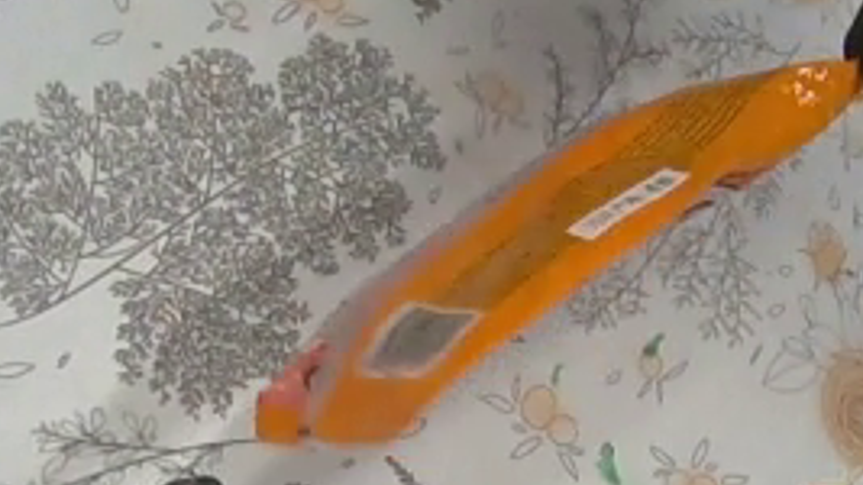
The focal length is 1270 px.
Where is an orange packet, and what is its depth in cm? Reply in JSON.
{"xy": [602, 192], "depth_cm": 27.0}
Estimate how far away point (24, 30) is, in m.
0.302
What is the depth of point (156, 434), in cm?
29.6
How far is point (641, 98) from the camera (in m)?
0.402
